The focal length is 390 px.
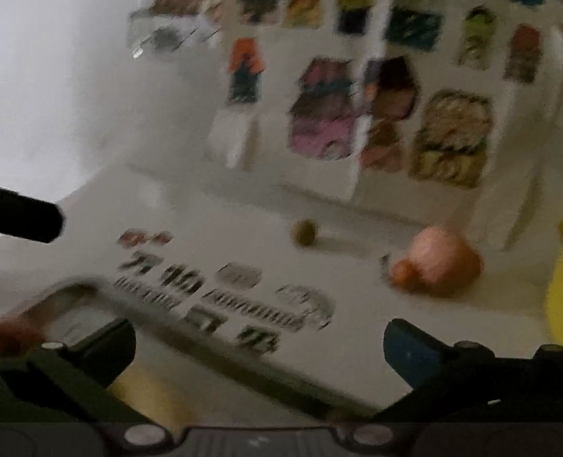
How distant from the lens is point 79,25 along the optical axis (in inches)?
18.63

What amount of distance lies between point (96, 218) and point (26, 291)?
14.2 cm

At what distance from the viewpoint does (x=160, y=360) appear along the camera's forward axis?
0.863 feet

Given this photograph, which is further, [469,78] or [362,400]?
[469,78]

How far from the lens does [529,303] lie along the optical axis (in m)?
0.350

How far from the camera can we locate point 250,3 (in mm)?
378

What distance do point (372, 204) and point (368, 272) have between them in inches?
3.24

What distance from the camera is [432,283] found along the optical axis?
343 millimetres

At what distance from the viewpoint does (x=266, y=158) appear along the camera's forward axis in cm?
45.0

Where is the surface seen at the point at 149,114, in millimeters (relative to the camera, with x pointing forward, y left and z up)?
(499, 182, 159)

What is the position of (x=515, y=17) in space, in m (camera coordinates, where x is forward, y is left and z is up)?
(0.286, -0.231, 0.204)

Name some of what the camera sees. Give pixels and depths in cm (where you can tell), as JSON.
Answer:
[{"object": "tray", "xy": [83, 300], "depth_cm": 30.1}, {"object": "reddish fruit", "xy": [9, 334]}]

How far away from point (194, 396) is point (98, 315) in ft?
0.374

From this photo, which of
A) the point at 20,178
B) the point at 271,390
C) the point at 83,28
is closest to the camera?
the point at 271,390

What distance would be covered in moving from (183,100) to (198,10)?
120mm

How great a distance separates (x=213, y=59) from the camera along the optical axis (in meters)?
0.429

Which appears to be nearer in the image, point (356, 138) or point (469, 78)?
point (469, 78)

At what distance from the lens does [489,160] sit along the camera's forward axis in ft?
1.177
